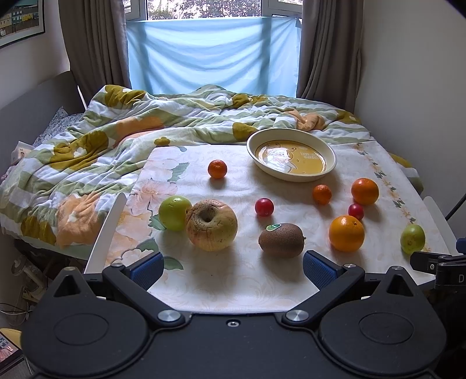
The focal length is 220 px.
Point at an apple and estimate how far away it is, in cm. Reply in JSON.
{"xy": [211, 221], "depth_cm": 27.8}
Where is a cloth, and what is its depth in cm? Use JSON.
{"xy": [337, 47], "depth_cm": 110.4}
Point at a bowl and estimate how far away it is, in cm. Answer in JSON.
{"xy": [261, 137], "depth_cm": 50.1}
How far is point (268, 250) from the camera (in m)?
0.29
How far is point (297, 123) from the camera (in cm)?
96.9
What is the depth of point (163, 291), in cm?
26.0
